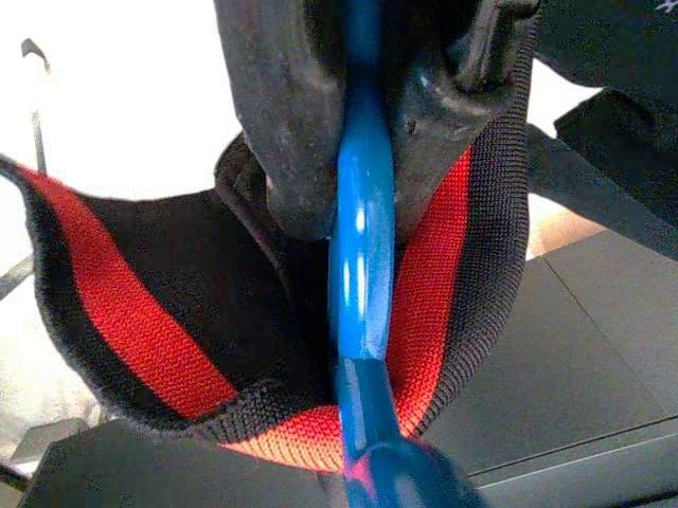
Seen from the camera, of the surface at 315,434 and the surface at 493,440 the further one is the surface at 493,440.
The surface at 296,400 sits 7 cm from the camera.
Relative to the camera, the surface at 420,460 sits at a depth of 6 cm.
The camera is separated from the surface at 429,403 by 8 cm.
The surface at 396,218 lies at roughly 8 cm from the camera.
